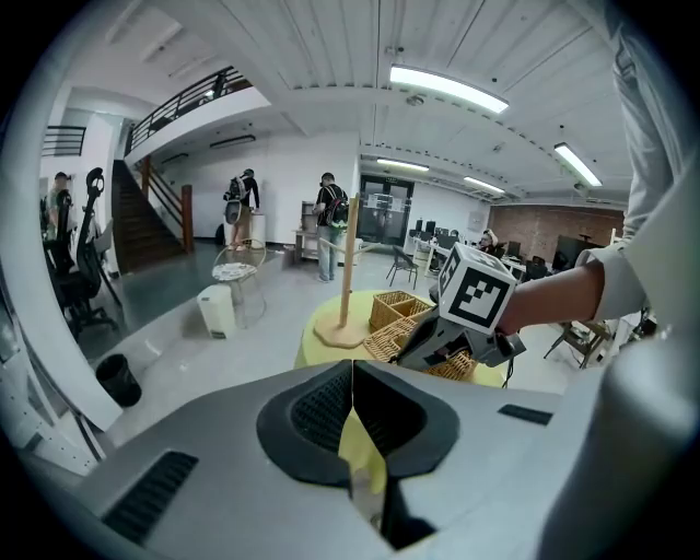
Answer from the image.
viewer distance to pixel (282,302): 75.8 inches
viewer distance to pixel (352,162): 113.8 inches
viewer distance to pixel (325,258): 99.3 inches
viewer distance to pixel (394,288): 110.1 inches
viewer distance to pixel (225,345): 45.1 inches
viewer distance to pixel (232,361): 40.3 inches
